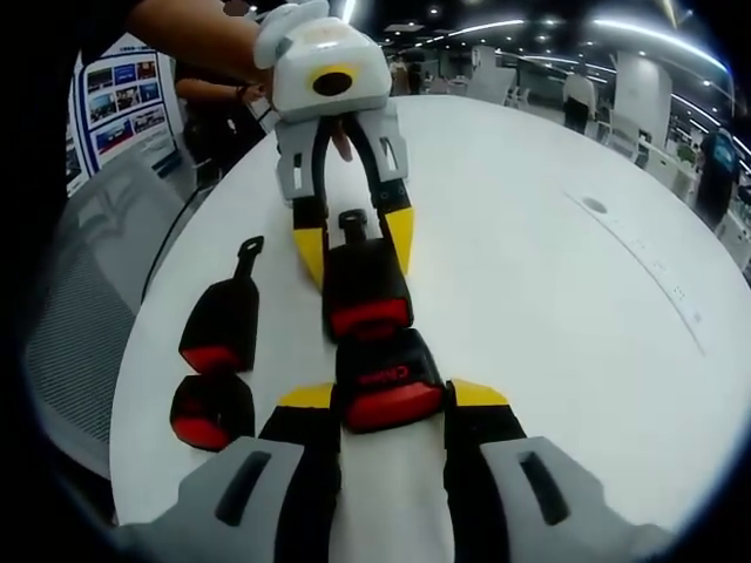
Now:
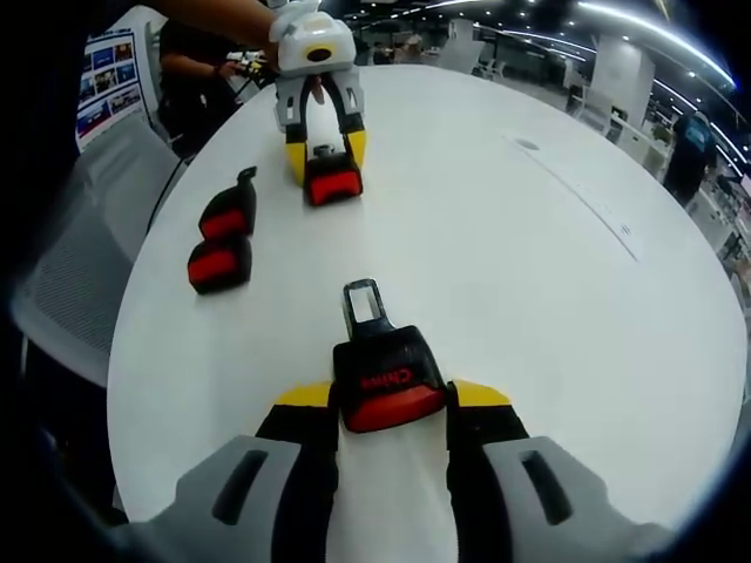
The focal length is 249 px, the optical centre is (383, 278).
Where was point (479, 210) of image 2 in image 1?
[564, 330]
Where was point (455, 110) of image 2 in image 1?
[503, 151]
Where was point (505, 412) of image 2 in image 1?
on the gripper
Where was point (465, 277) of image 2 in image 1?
hidden
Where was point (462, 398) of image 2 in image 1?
on the gripper
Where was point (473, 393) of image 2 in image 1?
on the gripper
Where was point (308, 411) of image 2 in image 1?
on the gripper
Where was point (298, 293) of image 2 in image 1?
hidden
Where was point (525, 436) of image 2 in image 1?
on the gripper
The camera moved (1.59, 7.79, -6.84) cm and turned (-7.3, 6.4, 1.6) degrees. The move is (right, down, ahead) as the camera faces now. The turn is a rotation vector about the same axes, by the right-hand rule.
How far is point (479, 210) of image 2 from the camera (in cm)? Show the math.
Same point in image 1: (564, 330)
Lens distortion: too large to triangulate
Depth ≈ 21.7 cm
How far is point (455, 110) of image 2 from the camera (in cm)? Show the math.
Same point in image 1: (503, 151)
Lens distortion: too large to triangulate
Depth ≈ 43.8 cm
